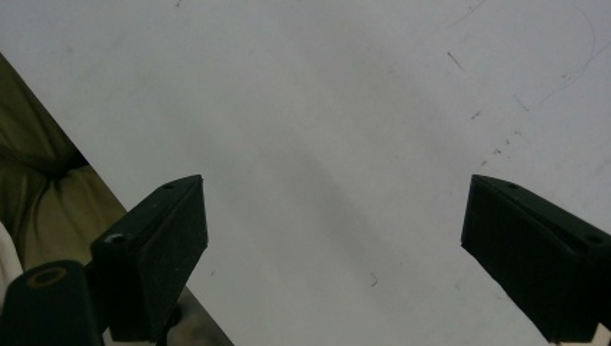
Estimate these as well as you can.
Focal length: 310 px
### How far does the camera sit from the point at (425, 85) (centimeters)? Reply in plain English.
I'd say 20.8 centimetres.

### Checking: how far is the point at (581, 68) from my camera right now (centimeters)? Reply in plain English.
Close to 20.3 centimetres.

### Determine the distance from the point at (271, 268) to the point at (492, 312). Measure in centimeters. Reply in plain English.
Around 14.5 centimetres, point to point.

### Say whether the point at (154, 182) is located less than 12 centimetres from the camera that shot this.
No

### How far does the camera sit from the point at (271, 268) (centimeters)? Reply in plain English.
About 21.0 centimetres from the camera.

